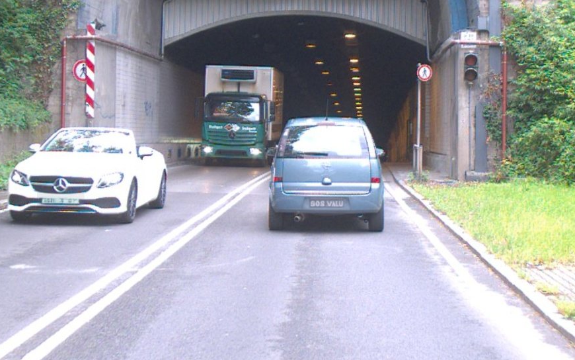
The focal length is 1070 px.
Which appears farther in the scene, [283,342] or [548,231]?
[548,231]

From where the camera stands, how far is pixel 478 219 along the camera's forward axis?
15.2 metres

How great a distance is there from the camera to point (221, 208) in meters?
19.5

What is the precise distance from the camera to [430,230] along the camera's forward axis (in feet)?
51.7

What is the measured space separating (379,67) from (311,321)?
48.5 meters

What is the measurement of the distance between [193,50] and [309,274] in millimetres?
32503

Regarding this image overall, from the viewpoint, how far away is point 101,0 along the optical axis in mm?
31739

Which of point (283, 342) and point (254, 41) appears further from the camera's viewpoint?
point (254, 41)

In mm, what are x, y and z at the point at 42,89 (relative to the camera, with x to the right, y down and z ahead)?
(-6881, -2422, 30005)

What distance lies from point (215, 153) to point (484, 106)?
42.4 ft

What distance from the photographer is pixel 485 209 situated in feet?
57.2

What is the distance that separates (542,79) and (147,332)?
20.9m

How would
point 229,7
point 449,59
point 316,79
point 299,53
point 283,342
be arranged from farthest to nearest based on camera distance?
point 316,79 → point 299,53 → point 229,7 → point 449,59 → point 283,342

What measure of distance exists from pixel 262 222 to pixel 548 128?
11.9 metres

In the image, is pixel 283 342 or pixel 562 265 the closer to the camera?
pixel 283 342

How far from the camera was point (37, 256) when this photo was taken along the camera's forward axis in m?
12.3

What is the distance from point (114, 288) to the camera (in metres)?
10.1

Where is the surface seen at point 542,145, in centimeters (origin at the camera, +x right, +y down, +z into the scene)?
(644, -82, 2682)

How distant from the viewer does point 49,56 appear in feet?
98.3

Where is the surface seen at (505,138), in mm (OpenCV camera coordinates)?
(5778, -1039, 28130)

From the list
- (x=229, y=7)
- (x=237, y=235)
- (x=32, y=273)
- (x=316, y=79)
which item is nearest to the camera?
(x=32, y=273)

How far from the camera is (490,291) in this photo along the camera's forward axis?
394 inches

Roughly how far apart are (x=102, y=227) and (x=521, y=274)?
7180mm
